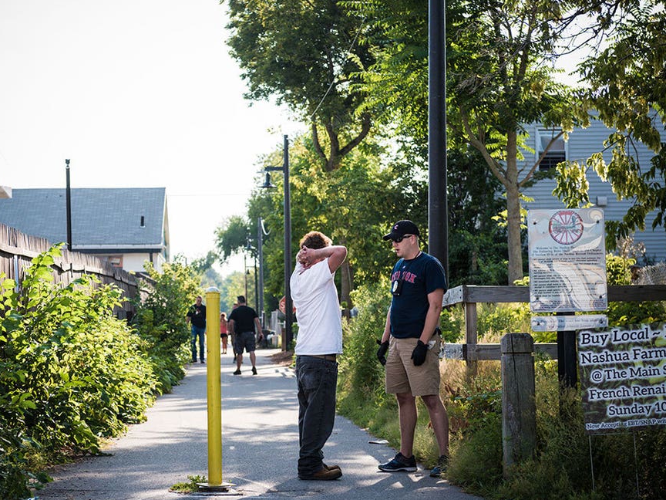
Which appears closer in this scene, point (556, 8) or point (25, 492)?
point (25, 492)

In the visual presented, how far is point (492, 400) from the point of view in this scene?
7.95 metres

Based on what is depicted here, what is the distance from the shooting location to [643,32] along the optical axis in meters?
8.78

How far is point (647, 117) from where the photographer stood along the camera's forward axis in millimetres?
8692

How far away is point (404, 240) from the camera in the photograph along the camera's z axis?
8.11 m

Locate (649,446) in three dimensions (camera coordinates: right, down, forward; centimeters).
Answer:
(206, 128, 663)

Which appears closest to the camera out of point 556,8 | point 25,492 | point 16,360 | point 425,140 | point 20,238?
point 25,492

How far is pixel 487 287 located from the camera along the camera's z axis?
8.87 meters

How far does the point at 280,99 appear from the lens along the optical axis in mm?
36211

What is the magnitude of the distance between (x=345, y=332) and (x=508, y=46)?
27.2ft

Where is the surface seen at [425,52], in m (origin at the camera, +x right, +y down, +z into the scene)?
(1.58, -3.37, 17.04)

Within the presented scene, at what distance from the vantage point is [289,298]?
107ft

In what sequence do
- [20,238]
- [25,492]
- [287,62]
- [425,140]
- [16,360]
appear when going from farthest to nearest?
1. [287,62]
2. [425,140]
3. [20,238]
4. [16,360]
5. [25,492]

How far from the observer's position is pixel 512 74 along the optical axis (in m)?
19.6

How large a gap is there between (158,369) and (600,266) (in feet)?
37.1

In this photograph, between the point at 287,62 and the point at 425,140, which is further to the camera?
the point at 287,62

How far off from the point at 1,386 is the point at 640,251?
24.7m

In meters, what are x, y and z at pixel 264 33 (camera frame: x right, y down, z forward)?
(-2.44, -7.72, 35.46)

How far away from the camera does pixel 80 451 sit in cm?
892

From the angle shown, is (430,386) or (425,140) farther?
(425,140)

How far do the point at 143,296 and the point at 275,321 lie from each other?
45.0 metres

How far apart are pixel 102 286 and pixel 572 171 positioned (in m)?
5.94

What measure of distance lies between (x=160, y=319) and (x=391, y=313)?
16.4 meters
